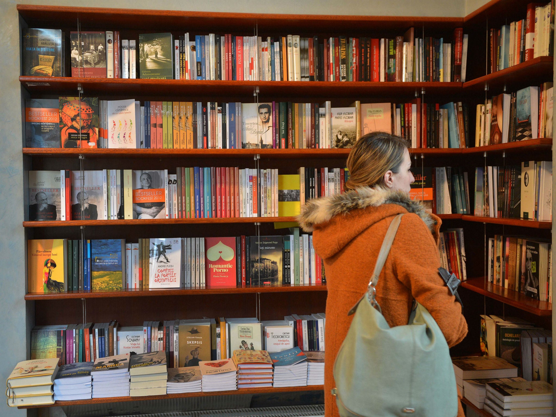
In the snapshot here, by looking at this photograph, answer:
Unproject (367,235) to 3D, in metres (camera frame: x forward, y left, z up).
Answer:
(1.18, -0.26, -0.08)

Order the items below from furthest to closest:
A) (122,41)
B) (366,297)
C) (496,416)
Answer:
(122,41) → (496,416) → (366,297)

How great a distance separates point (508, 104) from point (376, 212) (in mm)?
1354

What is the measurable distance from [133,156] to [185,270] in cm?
72

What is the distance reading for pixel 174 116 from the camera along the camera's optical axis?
2.23 meters

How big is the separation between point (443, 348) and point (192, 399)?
5.99 feet

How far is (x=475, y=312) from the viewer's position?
8.46 ft

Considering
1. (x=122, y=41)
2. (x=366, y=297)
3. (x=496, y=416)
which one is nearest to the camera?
(x=366, y=297)

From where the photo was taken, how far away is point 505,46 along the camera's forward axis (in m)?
2.08

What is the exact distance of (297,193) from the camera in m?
2.33

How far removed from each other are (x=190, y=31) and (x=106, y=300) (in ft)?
5.45

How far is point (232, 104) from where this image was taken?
2266 mm

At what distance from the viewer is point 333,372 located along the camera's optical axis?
121 cm

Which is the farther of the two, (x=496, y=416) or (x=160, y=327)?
(x=160, y=327)

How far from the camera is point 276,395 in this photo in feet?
8.16

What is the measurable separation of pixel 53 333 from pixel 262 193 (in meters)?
1.37

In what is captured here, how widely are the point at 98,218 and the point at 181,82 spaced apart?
864mm

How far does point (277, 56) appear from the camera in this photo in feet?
7.44

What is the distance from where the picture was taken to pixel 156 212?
223 cm

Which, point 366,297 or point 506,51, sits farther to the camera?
point 506,51

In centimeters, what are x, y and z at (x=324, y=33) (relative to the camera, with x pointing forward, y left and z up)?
(248, -28, 107)

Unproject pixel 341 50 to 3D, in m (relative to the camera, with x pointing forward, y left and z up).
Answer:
(2.29, -0.36, 0.89)

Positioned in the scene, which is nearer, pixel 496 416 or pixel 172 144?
pixel 496 416
